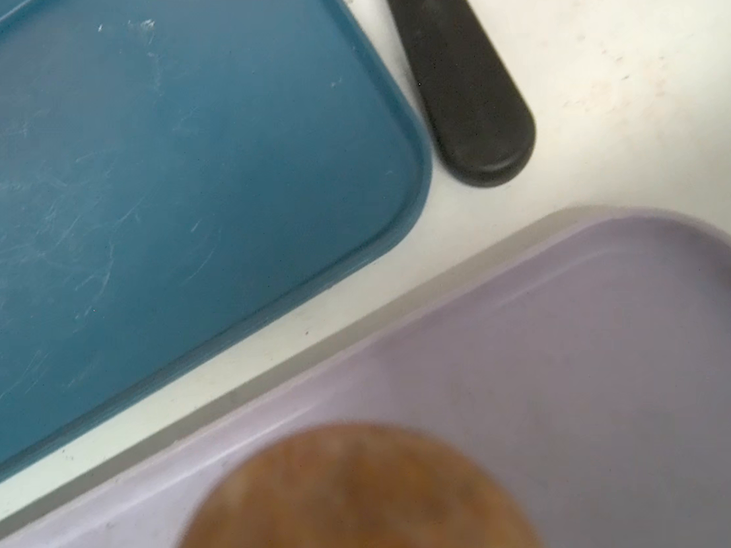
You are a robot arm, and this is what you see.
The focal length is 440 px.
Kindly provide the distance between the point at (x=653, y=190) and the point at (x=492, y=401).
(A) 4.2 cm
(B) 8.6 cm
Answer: B
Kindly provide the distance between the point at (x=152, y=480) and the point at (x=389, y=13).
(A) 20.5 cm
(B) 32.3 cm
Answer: A
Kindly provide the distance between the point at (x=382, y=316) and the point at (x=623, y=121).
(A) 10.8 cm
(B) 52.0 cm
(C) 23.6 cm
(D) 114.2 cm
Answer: A
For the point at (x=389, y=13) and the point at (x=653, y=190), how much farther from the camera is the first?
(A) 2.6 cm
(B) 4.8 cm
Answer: B
